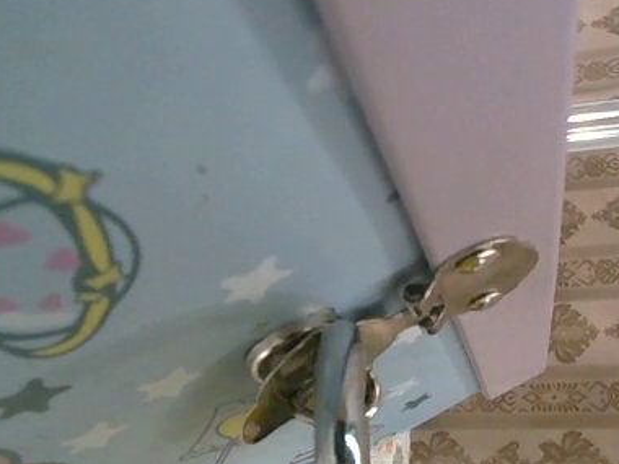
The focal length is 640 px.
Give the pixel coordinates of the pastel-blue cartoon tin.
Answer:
(69, 142)

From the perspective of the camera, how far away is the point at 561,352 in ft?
2.172

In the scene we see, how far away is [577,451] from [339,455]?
2.091ft

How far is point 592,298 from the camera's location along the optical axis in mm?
678

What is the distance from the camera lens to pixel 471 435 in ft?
2.134

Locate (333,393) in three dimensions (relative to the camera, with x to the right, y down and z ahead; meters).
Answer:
(0.003, 0.018, 0.069)

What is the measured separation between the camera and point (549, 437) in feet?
2.049

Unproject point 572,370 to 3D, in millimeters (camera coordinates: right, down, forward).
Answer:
(281, 147, 650)

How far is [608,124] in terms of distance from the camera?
0.751 m

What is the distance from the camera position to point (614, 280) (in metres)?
0.680

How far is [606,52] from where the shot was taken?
2.241 ft

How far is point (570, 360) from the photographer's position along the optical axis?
2.149ft
